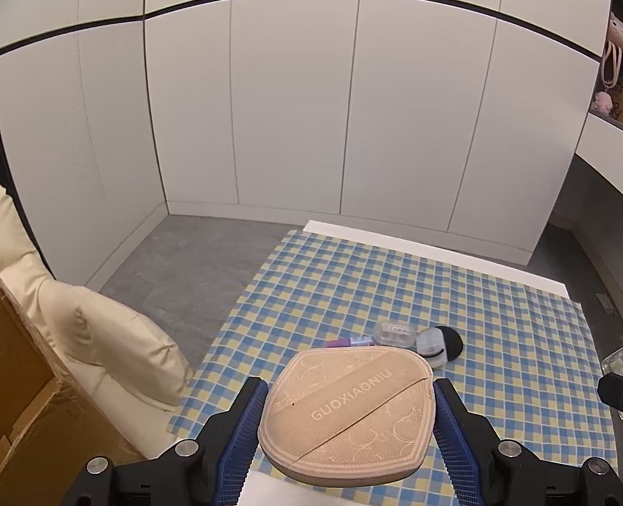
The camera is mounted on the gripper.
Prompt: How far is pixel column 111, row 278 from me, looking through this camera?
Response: ~121.4 centimeters

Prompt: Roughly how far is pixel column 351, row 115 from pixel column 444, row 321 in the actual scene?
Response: ~93.3 centimeters

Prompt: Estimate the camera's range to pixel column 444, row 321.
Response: ~44.0 centimeters

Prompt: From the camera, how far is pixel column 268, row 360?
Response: ~38.7 centimeters

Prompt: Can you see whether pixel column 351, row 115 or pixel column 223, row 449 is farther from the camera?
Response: Pixel column 351, row 115

